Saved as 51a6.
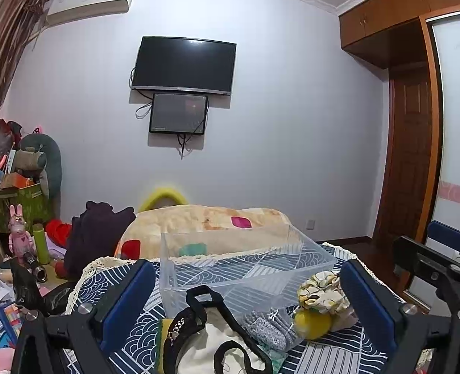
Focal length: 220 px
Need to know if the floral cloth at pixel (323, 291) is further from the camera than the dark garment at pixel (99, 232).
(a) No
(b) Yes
a

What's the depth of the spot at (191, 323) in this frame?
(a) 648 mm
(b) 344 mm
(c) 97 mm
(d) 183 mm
d

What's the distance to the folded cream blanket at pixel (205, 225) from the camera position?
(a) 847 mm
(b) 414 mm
a

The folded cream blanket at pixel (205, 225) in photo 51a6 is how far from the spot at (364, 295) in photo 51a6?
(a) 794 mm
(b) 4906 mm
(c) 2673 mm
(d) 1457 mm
a

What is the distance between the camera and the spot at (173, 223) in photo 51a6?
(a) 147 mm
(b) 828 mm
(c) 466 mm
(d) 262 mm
b

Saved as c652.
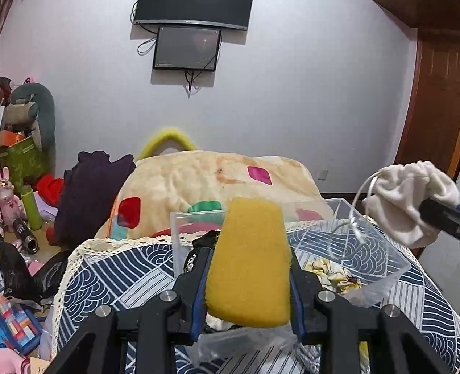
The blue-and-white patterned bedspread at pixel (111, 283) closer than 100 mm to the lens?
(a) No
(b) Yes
a

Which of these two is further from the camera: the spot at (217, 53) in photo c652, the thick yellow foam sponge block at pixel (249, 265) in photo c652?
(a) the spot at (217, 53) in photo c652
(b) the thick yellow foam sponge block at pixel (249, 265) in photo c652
a

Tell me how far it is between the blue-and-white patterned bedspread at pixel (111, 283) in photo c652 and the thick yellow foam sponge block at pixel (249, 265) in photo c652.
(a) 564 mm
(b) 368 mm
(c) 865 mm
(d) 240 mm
d

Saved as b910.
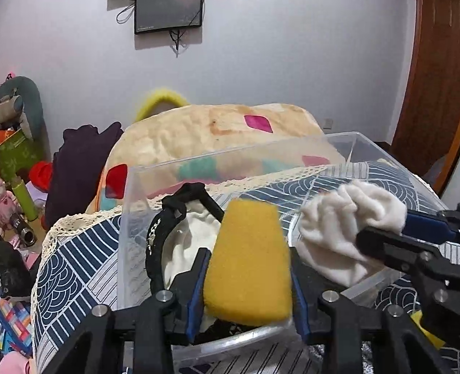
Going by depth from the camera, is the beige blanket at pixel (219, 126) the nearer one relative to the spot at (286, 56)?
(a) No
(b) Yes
b

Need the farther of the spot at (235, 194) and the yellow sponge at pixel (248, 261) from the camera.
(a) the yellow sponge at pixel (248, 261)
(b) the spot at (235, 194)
b

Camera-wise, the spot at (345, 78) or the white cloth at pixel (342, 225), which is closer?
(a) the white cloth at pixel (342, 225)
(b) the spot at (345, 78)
a

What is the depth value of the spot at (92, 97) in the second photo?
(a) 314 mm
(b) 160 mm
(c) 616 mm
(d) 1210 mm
d

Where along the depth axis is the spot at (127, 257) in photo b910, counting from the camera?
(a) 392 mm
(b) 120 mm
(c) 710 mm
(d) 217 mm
b

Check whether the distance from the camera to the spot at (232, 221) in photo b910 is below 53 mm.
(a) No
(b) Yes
a

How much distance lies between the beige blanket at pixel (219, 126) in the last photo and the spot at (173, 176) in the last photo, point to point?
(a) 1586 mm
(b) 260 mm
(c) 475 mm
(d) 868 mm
c

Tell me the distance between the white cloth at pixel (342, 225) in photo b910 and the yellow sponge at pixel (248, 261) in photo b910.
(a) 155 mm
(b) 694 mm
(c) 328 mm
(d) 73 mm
d

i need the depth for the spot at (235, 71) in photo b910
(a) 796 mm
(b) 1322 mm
b

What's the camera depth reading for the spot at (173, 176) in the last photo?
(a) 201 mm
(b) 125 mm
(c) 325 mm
a

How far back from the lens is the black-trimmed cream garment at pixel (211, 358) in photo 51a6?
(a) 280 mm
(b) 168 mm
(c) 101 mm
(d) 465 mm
b

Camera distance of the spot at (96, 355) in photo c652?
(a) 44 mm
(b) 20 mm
a

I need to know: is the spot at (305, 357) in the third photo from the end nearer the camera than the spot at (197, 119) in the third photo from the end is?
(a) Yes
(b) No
a

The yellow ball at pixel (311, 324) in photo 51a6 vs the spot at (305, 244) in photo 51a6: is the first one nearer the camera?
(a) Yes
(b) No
a

